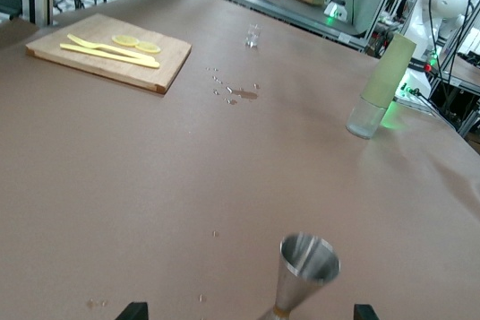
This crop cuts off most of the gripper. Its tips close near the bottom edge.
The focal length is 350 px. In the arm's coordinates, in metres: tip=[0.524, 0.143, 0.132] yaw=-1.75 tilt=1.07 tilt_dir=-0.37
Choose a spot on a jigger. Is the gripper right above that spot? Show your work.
Jigger: at (308, 259)
Where the gripper would land: below the picture
Error right in the picture: about 0.055 m
Error up in the picture: about 0.084 m
Picture right, in the arm's axes = (cos(yaw), sin(yaw)) = (cos(-1.75), sin(-1.75)) = (-0.178, -0.984)
Picture up, in the arm's axes = (-sin(yaw), cos(yaw)) = (0.984, -0.178)
Move = error right * picture right + error up * picture up = 0.055 * (-0.178, -0.984) + 0.084 * (0.984, -0.178) = (0.073, -0.069) m
Goal = tip + move = (0.524, 0.143) + (0.073, -0.069) = (0.597, 0.074) m
Length of the move = sqrt(0.073^2 + (-0.069)^2) = 0.100 m
Lined up (within 0.02 m)? 0.100 >= 0.02, so no
